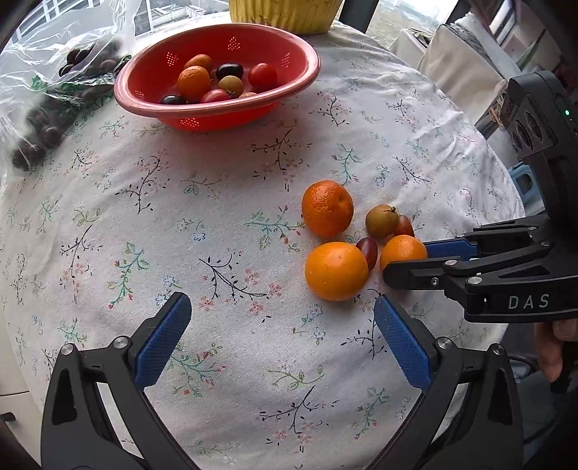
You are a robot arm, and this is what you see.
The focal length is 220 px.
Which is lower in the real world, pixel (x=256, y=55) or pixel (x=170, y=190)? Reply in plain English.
Of pixel (x=256, y=55) and pixel (x=170, y=190), pixel (x=170, y=190) is lower.
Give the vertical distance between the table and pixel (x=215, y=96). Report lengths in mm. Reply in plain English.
Measured up from the table, pixel (x=215, y=96) is at 26 mm.
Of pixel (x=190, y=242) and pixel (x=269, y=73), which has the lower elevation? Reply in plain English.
The one that's lower is pixel (x=190, y=242).
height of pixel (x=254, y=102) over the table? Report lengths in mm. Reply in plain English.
Pixel (x=254, y=102) is 56 mm above the table.
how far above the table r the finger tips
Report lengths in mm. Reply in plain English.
To bring its tips level with the table, the hand must descend 18 mm.
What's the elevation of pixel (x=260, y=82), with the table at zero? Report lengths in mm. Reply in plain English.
Pixel (x=260, y=82) is 16 mm above the table.
